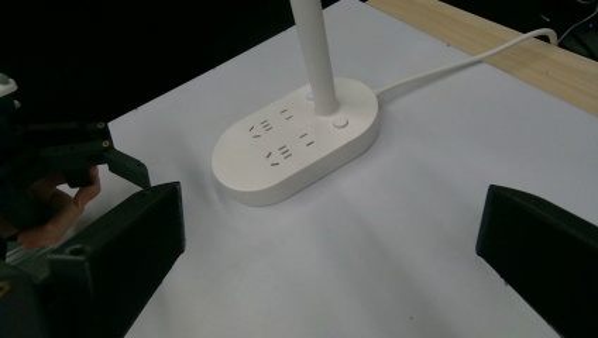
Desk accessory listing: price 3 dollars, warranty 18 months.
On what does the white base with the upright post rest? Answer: The white base rests on a pale, flat surface.
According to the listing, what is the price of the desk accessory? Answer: The price of the desk accessory is 3 dollars.
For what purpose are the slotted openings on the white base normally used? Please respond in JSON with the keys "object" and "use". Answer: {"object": "slotted openings on the white base", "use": "plugging in electrical devices to supply them with power"}
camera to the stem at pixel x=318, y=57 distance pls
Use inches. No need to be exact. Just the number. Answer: 10
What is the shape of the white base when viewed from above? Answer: The white base is an elongated oval with rounded ends.
